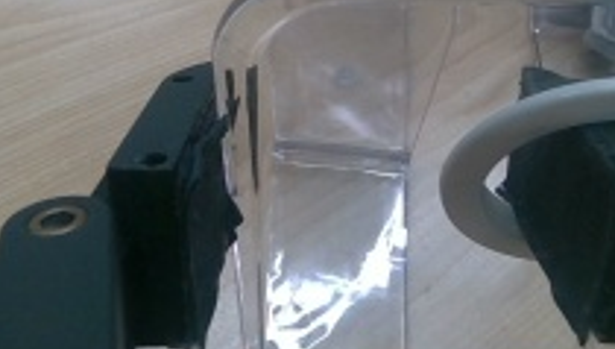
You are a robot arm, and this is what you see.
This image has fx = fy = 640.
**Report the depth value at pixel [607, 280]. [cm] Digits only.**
8.1

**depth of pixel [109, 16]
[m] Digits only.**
0.261

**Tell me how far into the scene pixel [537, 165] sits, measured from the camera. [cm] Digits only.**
9.9

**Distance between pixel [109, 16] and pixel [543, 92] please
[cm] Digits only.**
21.4

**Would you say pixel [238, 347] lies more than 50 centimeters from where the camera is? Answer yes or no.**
No.

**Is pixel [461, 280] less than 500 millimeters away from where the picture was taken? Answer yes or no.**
Yes.

